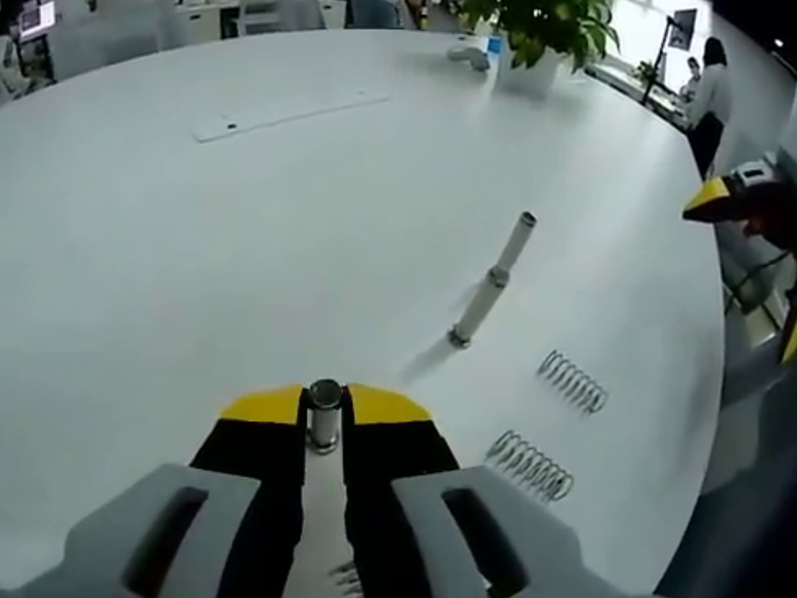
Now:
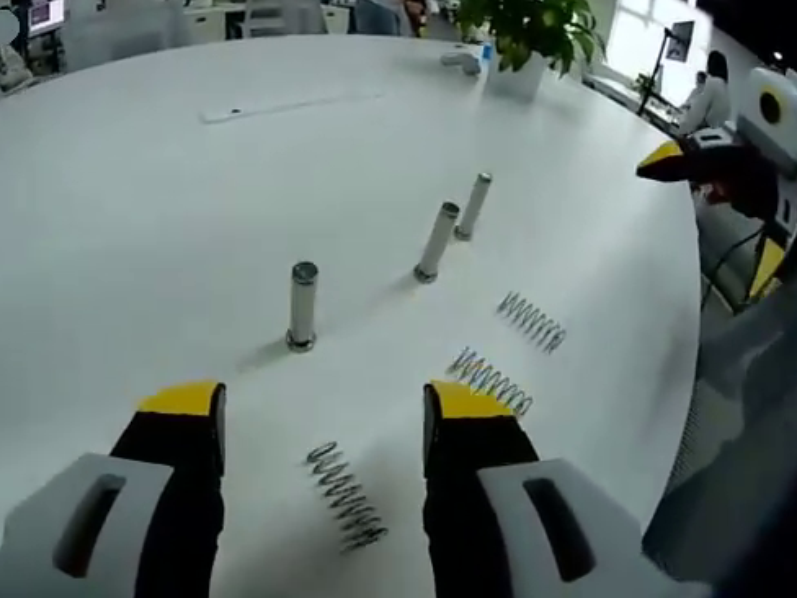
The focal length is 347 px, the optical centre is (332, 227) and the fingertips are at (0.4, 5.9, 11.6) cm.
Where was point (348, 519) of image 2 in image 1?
out of view
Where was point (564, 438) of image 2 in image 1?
[598, 511]
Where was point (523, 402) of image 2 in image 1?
[563, 480]
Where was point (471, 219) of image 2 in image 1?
[508, 265]
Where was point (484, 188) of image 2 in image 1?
[527, 232]
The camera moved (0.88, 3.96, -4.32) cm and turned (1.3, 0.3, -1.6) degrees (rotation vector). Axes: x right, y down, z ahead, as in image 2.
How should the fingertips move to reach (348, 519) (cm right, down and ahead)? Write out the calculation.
Same point in image 1: out of view, so can't triangulate
Depth ~ 11.0 cm
Right of the camera ~ 0.7 cm
Down from the camera ~ 12.6 cm
Offset = (right, down, depth) - fingertips = (0.7, 12.6, 11.0) - (0.4, 5.9, 11.6) = (0.3, 6.7, -0.6) cm
If I closed now, would that point be between the fingertips? no
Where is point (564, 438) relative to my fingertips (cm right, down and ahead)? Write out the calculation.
Same point in image 1: (598, 511)
Lens distortion: too large to triangulate
Depth ~ 13.6 cm
Right of the camera ~ 13.2 cm
Down from the camera ~ 12.0 cm
Offset = (right, down, depth) - fingertips = (13.2, 12.0, 13.6) - (0.4, 5.9, 11.6) = (12.8, 6.1, 2.0) cm
If I closed now, would that point be between the fingertips? no
